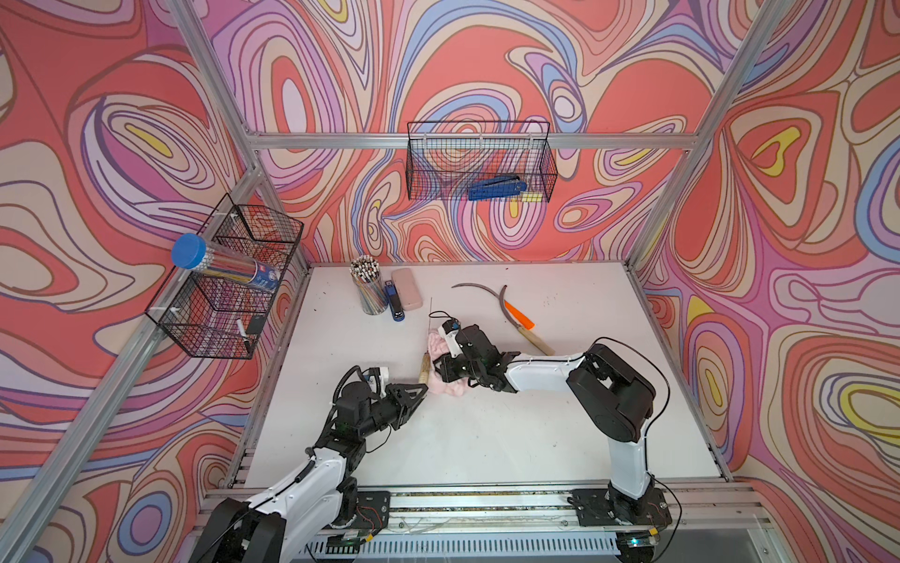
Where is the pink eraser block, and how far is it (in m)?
(408, 287), 1.124 m
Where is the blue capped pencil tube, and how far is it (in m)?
(191, 251), 0.634 m
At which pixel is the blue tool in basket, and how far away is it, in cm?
(512, 186), 87.4 cm
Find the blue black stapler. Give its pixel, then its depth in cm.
(393, 298), 107.9 cm
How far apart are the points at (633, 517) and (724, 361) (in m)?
0.459
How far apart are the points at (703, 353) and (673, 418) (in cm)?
19.3
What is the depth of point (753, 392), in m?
0.764
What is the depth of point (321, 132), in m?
0.910
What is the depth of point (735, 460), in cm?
82.7
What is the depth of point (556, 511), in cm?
76.4
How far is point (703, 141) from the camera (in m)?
0.899
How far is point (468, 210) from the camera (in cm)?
111.7
